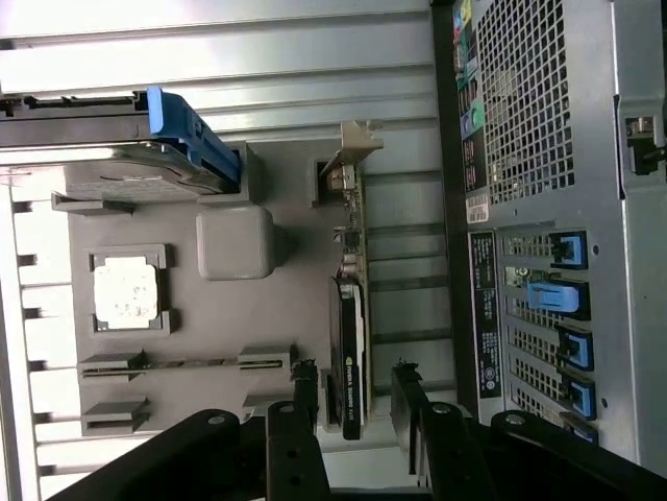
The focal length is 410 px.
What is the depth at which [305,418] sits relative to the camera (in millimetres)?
99

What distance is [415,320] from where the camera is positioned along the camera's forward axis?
1.015 ft

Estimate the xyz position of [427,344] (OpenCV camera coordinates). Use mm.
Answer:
(72, 67, 309)

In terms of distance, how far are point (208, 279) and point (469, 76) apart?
0.698 ft

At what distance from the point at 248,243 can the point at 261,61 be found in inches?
7.93

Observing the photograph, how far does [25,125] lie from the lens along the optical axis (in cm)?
15.0

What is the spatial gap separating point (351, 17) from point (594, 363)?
276 mm

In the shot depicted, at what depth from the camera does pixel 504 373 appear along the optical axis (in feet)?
0.957

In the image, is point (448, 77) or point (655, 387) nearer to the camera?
point (655, 387)

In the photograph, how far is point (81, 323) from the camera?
29.9cm

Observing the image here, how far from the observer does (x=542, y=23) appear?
17.9 cm

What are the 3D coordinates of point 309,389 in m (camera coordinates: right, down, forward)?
(-0.007, 0.041, 0.125)

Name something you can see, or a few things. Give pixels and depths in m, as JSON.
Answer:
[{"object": "gpu", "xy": [350, 355], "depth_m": 0.228}]

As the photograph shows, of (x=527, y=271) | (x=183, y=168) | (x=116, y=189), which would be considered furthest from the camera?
(x=527, y=271)

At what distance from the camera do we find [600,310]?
0.509 feet

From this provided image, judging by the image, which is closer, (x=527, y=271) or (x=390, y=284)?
(x=527, y=271)

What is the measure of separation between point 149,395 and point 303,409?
244mm

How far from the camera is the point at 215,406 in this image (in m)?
0.303
